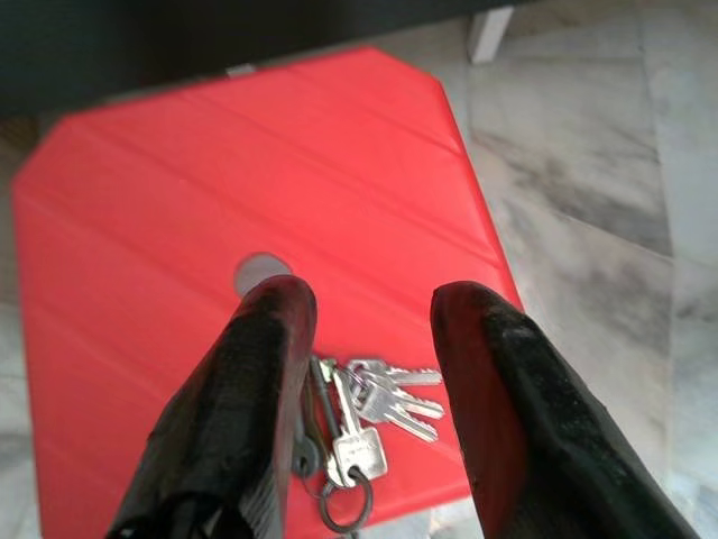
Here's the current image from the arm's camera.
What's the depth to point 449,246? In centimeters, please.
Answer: Depth: 25.8 centimeters.
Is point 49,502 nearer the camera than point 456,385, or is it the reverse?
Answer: Point 456,385 is nearer.
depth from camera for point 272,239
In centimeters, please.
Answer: It's 26.0 centimeters away.
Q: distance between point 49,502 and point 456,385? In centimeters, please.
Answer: Around 24.7 centimeters, point to point.
